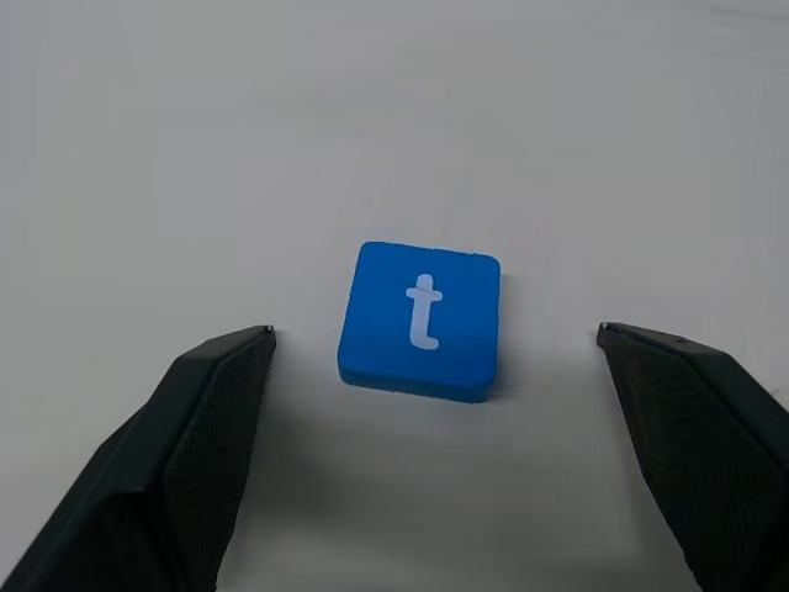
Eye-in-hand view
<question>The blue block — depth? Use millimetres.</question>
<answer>The scene depth at the blue block is 93 millimeters.</answer>
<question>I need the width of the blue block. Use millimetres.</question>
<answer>A gripper closing on the blue block needs an opening of about 29 millimeters.</answer>
